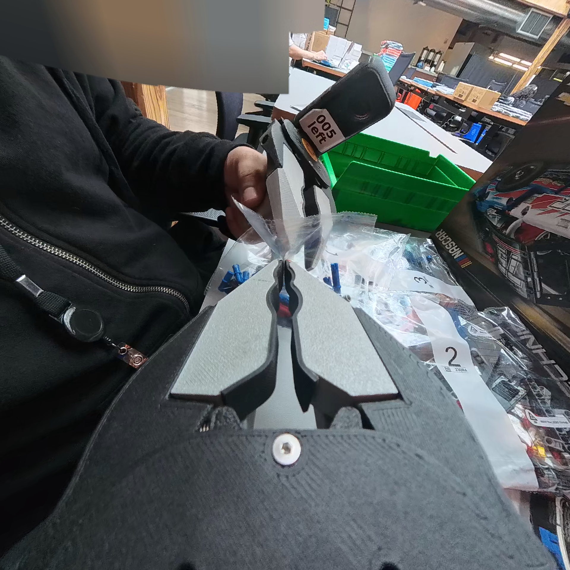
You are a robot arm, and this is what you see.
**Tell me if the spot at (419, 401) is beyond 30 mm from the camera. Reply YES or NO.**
YES.

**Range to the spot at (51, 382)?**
~158 mm.

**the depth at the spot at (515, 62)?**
~4797 mm.

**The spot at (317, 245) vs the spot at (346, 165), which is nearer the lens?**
The spot at (317, 245).

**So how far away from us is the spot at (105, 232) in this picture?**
~233 mm.

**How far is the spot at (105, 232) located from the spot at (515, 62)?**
~7964 mm.

